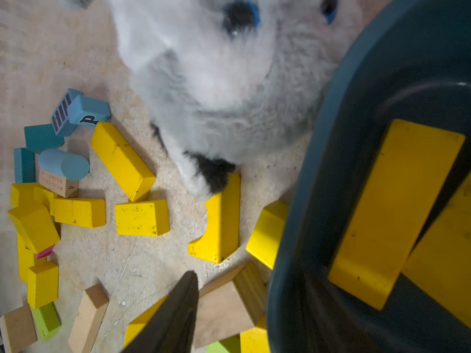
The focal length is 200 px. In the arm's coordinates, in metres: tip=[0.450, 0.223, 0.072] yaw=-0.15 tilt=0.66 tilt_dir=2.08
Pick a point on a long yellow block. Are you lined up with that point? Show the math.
Long yellow block: pixel (215, 245)
Spot straight below the gripper: (265, 266)
Error right in the picture: about -0.036 m
Error up in the picture: about 0.007 m
Picture right, in the arm's axes = (cos(yaw), sin(yaw)) = (cos(-0.15), sin(-0.15)) = (0.989, -0.149)
Picture up, in the arm's axes = (-sin(yaw), cos(yaw)) = (0.149, 0.989)
Move = error right * picture right + error up * picture up = -0.036 * (0.989, -0.149) + 0.007 * (0.149, 0.989) = (-0.035, 0.012) m
Target = tip + move = (0.450, 0.223) + (-0.035, 0.012) = (0.415, 0.235) m
Distance to move = sqrt((-0.035)^2 + 0.012^2) = 0.037 m
Lined up (within 0.02 m)? 0.037 >= 0.02, so no
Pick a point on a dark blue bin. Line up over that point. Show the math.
Dark blue bin: pixel (443, 85)
Spot straight below the gripper: (265, 266)
Error right in the picture: about 0.088 m
Error up in the picture: about 0.093 m
Picture right, in the arm's axes = (cos(yaw), sin(yaw)) = (cos(-0.15), sin(-0.15)) = (0.989, -0.149)
Picture up, in the arm's axes = (-sin(yaw), cos(yaw)) = (0.149, 0.989)
Move = error right * picture right + error up * picture up = 0.088 * (0.989, -0.149) + 0.093 * (0.149, 0.989) = (0.101, 0.079) m
Target = tip + move = (0.450, 0.223) + (0.101, 0.079) = (0.551, 0.302) m
Distance to move = sqrt(0.101^2 + 0.079^2) = 0.128 m
Lined up before the move (within 0.02 m)? 0.128 >= 0.02, so no
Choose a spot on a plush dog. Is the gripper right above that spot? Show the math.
Plush dog: pixel (233, 65)
Spot straight below the gripper: (265, 266)
Error right in the picture: about 0.010 m, ignoring height (the point only appears left of the landing spot because of the viewpoint)
Error up in the picture: about 0.083 m
Picture right, in the arm's axes = (cos(yaw), sin(yaw)) = (cos(-0.15), sin(-0.15)) = (0.989, -0.149)
Picture up, in the arm's axes = (-sin(yaw), cos(yaw)) = (0.149, 0.989)
Move = error right * picture right + error up * picture up = 0.010 * (0.989, -0.149) + 0.083 * (0.149, 0.989) = (0.022, 0.081) m
Target = tip + move = (0.450, 0.223) + (0.022, 0.081) = (0.472, 0.304) m
Distance to move = sqrt(0.022^2 + 0.081^2) = 0.084 m
Lined up (within 0.02 m)? 0.084 >= 0.02, so no
